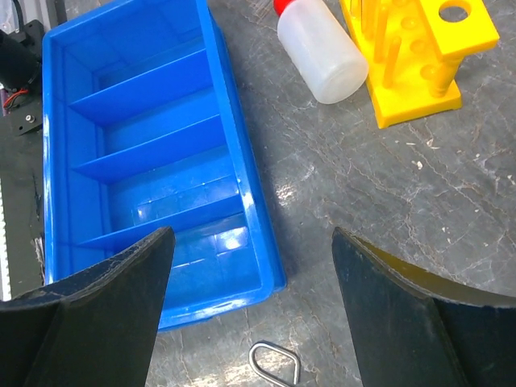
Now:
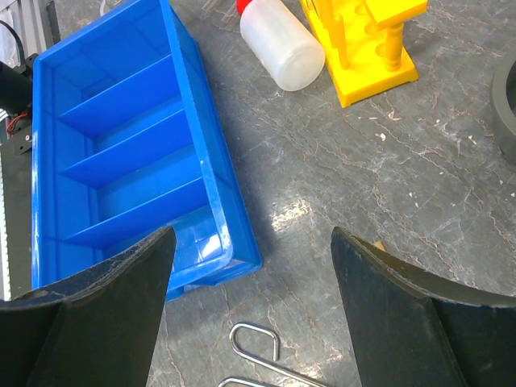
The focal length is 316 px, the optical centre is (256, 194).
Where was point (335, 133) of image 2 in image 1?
[370, 155]
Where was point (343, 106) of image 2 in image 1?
[380, 127]
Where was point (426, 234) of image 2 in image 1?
[456, 271]
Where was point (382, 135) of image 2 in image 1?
[419, 164]
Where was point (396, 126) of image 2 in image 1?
[434, 156]
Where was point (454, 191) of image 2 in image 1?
[488, 231]
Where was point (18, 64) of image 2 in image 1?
[15, 30]
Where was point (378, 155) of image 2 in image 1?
[413, 184]
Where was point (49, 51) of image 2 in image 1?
[61, 27]
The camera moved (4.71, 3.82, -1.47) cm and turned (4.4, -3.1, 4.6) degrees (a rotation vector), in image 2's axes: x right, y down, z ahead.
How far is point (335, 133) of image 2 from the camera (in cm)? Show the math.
In image 1: (370, 155)
Lens distortion: small
Without the rotation = (370, 155) rotated by (-4.4, 3.1, -4.6) degrees = (386, 169)
Parallax in x = 386 - 335 = 51 px
Pixels from centre = 386 - 256 = 130 px
Depth = (focal length · move right - pixels from centre · move ahead) / parallax = (316 · 4.71 - 130 · (-1.47)) / 51 = (1488.36 - (-191.1)) / 51 = 1679.46 / 51 = 32.9 cm
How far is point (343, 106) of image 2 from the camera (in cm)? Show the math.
In image 1: (380, 127)
Lens distortion: small
Without the rotation = (380, 127) rotated by (-4.4, 3.1, -4.6) degrees = (393, 140)
Parallax in x = 393 - 343 = 50 px
Pixels from centre = 393 - 256 = 137 px
Depth = (focal length · move right - pixels from centre · move ahead) / parallax = (316 · 4.71 - 137 · (-1.47)) / 50 = (1488.36 - (-201.39)) / 50 = 1689.75 / 50 = 33.8 cm
